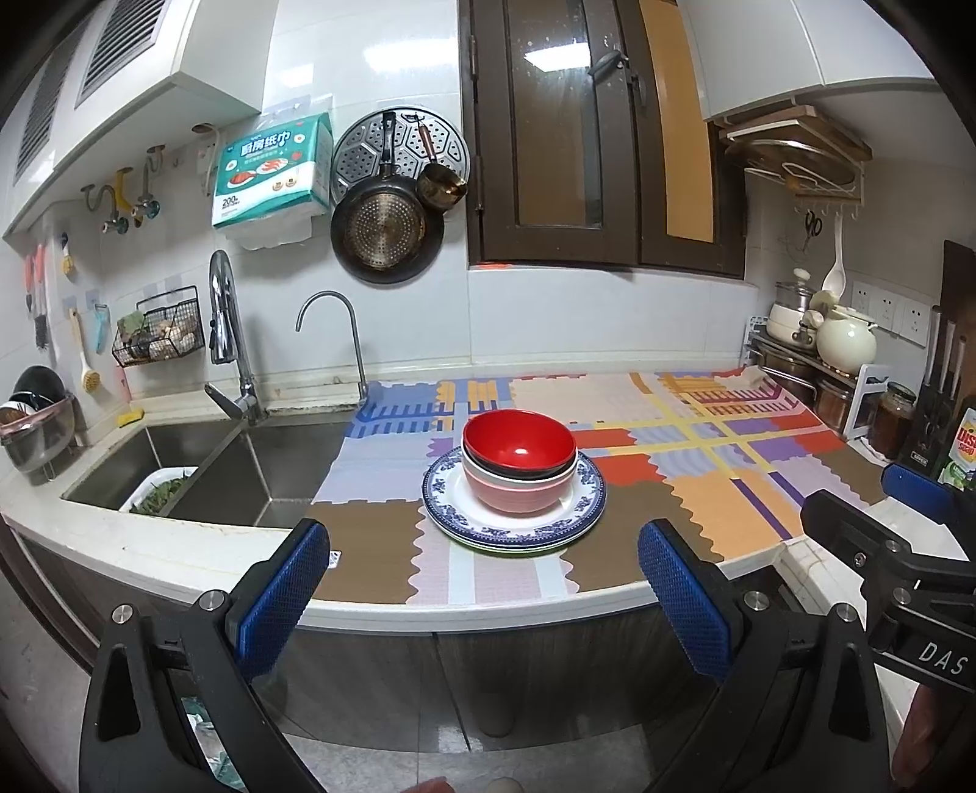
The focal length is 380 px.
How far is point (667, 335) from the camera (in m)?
0.796
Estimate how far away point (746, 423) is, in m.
0.591
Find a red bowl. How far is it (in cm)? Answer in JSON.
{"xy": [523, 441], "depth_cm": 43.2}
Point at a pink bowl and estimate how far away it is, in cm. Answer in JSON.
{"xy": [506, 499], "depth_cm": 36.6}
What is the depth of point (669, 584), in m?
0.084
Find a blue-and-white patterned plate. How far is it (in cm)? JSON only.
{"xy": [452, 505], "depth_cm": 40.9}
